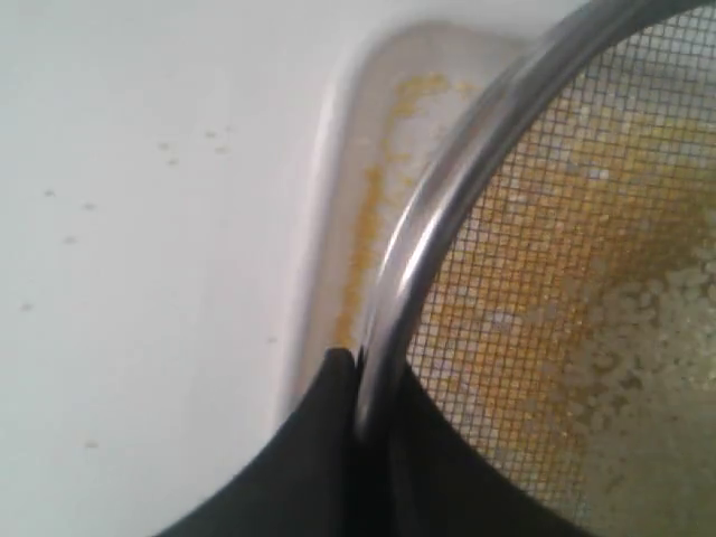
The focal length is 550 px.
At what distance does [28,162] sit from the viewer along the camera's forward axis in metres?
0.158

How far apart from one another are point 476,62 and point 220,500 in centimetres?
14.6

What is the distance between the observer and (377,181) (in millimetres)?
172

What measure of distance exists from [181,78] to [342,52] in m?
0.048

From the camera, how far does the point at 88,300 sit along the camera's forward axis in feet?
0.547

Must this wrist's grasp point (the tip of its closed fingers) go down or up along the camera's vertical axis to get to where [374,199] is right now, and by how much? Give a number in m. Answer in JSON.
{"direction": "up", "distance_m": 0.046}

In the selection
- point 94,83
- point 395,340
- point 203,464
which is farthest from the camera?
point 203,464

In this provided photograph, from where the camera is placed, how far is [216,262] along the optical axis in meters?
0.171

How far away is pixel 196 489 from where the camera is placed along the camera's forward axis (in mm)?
181

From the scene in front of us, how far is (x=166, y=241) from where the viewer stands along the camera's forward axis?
0.168m

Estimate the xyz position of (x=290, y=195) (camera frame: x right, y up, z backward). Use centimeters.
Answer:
(-2.1, 1.5, -16.9)

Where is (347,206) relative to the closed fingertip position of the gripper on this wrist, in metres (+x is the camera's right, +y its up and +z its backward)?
(-0.005, 0.044, -0.053)

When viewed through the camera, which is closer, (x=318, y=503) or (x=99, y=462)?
(x=318, y=503)

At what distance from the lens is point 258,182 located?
168 millimetres

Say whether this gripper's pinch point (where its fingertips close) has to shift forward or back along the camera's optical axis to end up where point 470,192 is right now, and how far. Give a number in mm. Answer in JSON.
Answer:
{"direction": "back", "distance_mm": 35}

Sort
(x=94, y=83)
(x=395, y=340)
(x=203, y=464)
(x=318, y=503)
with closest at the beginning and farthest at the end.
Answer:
(x=318, y=503), (x=395, y=340), (x=94, y=83), (x=203, y=464)

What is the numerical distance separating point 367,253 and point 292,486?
0.363 ft

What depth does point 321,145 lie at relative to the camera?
0.167 meters

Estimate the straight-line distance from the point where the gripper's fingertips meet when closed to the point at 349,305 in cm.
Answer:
5.9

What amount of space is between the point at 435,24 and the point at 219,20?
63 millimetres

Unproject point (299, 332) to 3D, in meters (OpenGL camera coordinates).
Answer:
(-0.018, -0.028, -0.176)

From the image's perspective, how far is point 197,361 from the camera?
0.175m

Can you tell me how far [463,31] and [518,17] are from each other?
1.7 centimetres

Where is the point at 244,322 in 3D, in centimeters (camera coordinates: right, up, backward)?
(-3.6, -2.5, -17.4)

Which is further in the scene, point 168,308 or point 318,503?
point 168,308

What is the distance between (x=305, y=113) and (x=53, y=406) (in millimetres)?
118

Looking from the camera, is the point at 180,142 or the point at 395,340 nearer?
the point at 395,340
